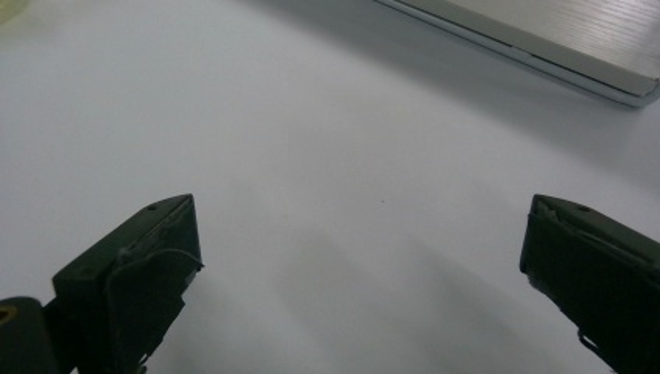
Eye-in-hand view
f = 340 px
Prompt: which one closer to camera, the spot at (506, 116) or the spot at (413, 232)?
Response: the spot at (413, 232)

Prompt: Please compare the spot at (170, 218) and the spot at (63, 134) and say which is nearer to the camera.
Response: the spot at (170, 218)

Prompt: Please give distance of the spot at (170, 218) from the spot at (592, 240).
Response: approx. 3.5 inches

Prompt: Depth of the spot at (238, 240) from the viewer?
Response: approx. 5.2 inches

Prompt: Need the closer of the spot at (592, 240) and the spot at (137, 55) to the camera.
Response: the spot at (592, 240)

Prompt: What's the as-the-crow-flies distance from the spot at (238, 240) to the spot at (413, 232)?
Response: approx. 2.7 inches

